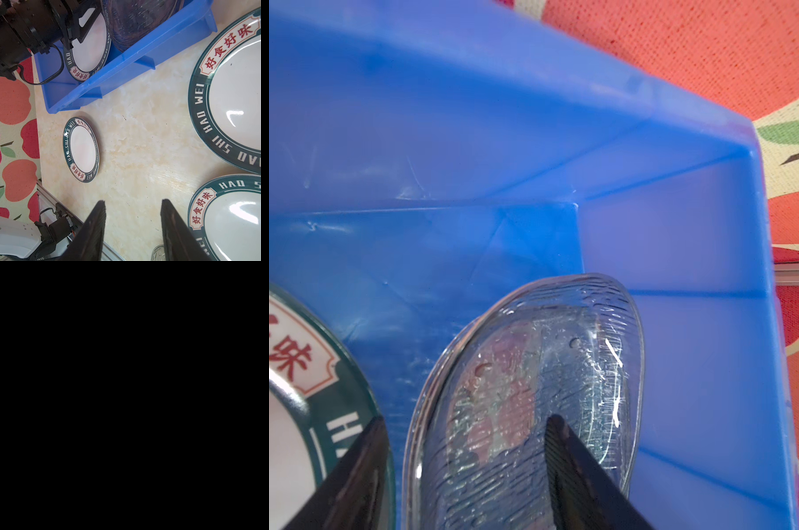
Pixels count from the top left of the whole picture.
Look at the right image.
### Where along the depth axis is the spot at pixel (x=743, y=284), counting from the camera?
167 mm

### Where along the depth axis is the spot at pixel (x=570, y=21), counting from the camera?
171 mm

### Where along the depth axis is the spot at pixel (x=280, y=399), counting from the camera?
83 mm

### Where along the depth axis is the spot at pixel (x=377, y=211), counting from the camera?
116 mm

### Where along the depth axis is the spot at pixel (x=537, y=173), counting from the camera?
115 mm

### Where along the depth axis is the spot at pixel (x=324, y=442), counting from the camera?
90 mm

